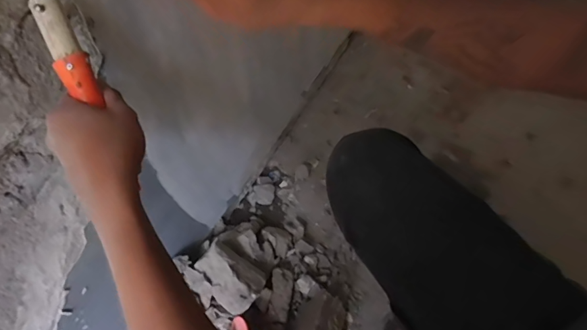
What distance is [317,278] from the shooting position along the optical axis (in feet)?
2.764

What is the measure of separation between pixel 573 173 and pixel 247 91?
0.885m

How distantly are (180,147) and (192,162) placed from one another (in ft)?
0.169

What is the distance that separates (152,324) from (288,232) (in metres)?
0.606

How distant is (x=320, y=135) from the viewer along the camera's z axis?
41.34 inches

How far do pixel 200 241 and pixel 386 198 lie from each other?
465 millimetres

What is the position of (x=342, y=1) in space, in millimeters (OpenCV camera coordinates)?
(34, -117, 285)

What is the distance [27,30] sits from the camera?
1.177 ft

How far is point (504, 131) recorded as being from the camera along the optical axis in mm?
1072

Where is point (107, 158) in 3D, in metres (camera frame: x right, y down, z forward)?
(-0.147, -0.005, 0.304)

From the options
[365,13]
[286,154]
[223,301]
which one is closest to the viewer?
[365,13]

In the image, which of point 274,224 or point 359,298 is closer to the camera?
point 359,298

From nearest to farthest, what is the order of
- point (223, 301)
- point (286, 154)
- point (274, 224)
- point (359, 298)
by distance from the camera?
1. point (223, 301)
2. point (359, 298)
3. point (274, 224)
4. point (286, 154)

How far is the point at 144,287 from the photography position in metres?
0.289

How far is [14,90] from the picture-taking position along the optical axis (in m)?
0.357

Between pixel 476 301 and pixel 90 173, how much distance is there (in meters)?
0.443

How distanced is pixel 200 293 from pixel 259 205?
0.281 meters

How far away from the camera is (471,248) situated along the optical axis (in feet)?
1.599

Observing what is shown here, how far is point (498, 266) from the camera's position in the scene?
0.478m

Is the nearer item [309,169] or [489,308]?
[489,308]

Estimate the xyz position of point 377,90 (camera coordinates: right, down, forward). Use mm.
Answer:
(221, -198, 1079)

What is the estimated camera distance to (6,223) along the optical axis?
44.2cm
